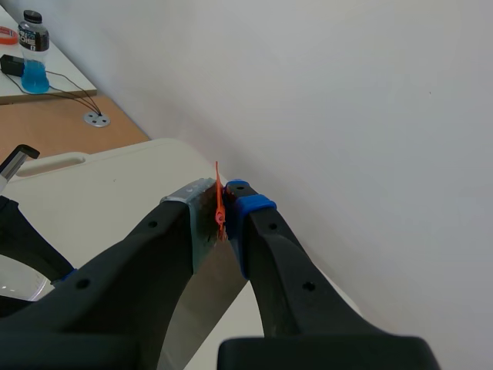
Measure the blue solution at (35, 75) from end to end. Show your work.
True span ≈ 8.8 cm
Opposite edges: (35, 61), (35, 92)
Span in the image = 92 - 61 = 31 px
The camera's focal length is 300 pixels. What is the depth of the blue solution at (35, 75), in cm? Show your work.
Distance = focal length * true span / span in the image = 300 * 8.8 / 31 = 85.2 cm
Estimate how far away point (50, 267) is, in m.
0.205
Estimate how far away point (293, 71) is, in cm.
61.2
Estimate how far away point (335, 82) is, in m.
0.572
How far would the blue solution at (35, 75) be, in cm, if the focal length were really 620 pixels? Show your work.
Distance = focal length * true span / span in the image = 620 * 8.8 / 31 = 176.0 cm
